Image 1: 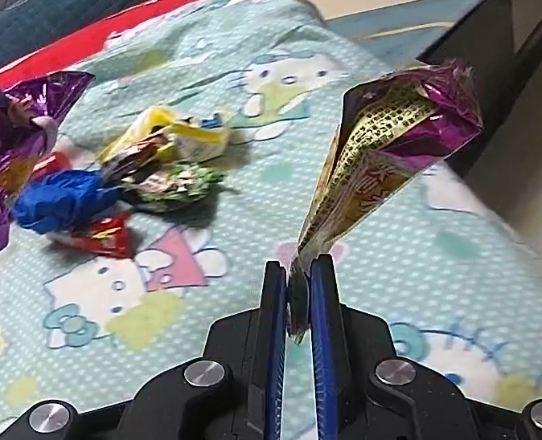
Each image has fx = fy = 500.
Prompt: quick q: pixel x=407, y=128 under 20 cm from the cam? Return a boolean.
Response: true

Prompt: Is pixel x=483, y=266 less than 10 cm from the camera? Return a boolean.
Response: false

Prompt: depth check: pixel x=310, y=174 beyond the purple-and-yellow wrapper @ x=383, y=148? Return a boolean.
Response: true

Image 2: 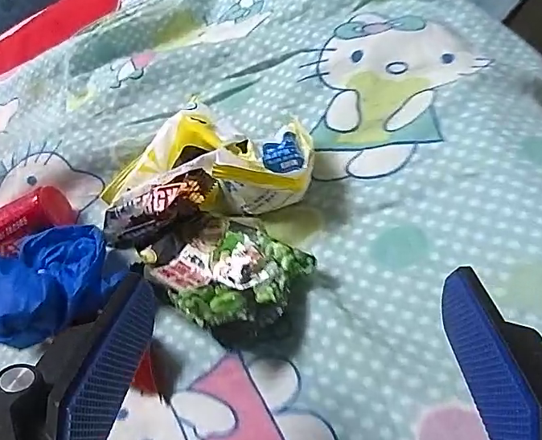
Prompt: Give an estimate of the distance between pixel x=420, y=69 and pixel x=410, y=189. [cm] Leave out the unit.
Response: 7.1

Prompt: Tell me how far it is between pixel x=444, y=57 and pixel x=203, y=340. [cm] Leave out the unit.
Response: 17.5

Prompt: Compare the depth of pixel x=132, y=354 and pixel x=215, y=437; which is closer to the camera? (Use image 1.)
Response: pixel x=215, y=437

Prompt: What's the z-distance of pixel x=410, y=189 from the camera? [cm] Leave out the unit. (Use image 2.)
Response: 19.8

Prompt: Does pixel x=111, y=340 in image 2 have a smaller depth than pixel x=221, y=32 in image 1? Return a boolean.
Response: true

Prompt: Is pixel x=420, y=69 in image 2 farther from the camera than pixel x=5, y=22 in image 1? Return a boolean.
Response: false

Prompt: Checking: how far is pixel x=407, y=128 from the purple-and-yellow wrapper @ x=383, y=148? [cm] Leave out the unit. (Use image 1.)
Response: 0.7

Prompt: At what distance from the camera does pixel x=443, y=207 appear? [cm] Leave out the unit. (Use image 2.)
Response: 18.7

